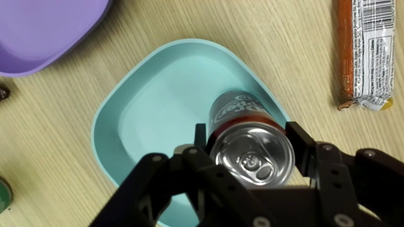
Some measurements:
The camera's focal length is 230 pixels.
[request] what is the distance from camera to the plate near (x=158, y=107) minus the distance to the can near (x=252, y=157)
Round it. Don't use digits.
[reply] eleven centimetres
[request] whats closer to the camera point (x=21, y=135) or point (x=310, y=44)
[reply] point (x=310, y=44)
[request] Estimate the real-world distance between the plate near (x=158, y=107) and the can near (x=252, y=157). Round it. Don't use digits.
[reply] fourteen centimetres
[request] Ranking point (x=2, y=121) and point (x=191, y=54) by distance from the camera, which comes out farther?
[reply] point (x=2, y=121)
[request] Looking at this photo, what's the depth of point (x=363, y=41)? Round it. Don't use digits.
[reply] twenty centimetres
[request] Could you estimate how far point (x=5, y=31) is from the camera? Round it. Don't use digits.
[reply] twenty-five centimetres
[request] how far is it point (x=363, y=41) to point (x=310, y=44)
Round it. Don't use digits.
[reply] four centimetres
